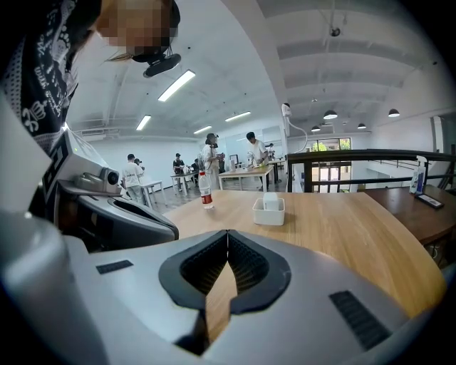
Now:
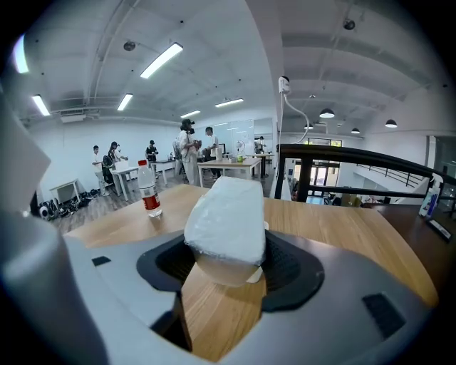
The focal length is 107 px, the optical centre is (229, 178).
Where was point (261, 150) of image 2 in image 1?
[272, 157]
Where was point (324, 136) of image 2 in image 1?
[332, 136]
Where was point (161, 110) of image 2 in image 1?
[175, 127]
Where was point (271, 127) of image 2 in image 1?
[280, 134]
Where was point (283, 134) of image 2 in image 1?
[291, 139]
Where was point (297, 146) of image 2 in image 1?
[299, 154]
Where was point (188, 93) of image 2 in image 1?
[199, 111]
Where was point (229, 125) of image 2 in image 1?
[240, 136]
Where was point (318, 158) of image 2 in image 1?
[315, 161]
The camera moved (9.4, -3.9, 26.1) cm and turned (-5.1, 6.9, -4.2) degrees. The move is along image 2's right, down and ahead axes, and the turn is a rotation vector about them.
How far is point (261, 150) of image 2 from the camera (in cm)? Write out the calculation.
Same point in image 1: (272, 157)
Lens distortion: small
With the camera's turn undone = (272, 157) rotated by (5.1, -6.9, 4.2) degrees = (260, 151)
Parallax in x = 260 - 261 = -1 px, too small to triangulate
Depth by eye ≈ 445.3 cm
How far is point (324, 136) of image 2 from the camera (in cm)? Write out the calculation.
Same point in image 1: (332, 136)
Lens distortion: too large to triangulate
Depth by eye ≈ 419.8 cm
